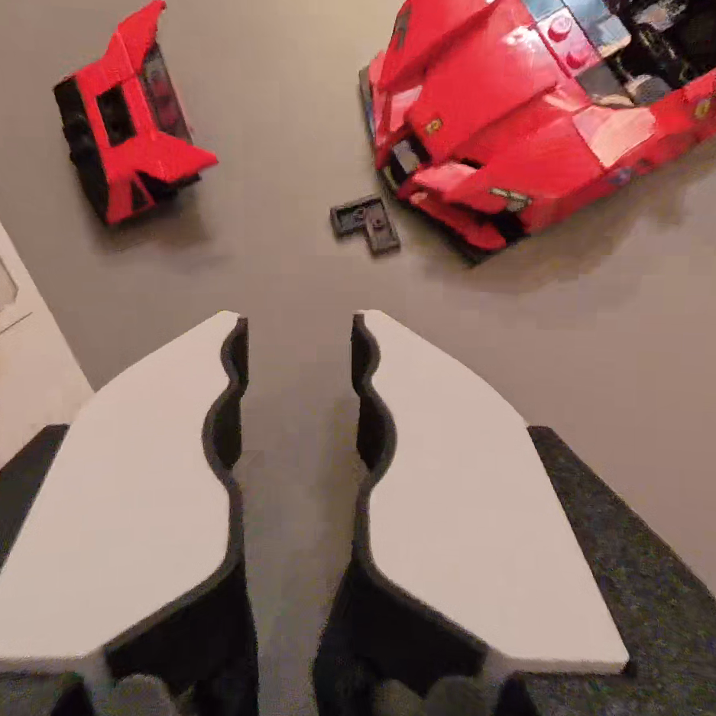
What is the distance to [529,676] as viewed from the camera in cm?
6.4

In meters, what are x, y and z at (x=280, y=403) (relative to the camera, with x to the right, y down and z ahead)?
(-0.023, 0.013, 0.168)

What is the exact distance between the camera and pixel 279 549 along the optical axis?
16.3 cm

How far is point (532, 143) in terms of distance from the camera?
0.146 metres

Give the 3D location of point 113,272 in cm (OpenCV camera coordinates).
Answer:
(-7.3, -2.5, 17.4)

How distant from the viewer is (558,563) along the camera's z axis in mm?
76

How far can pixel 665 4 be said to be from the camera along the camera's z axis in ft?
0.550

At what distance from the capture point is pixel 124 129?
6.42 inches

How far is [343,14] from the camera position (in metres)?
0.181

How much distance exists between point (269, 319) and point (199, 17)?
96 millimetres

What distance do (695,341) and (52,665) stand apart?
161 millimetres

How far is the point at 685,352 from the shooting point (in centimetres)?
16.5

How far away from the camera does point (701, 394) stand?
16.3cm

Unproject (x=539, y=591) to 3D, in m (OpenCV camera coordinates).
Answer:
(0.020, 0.027, 0.072)
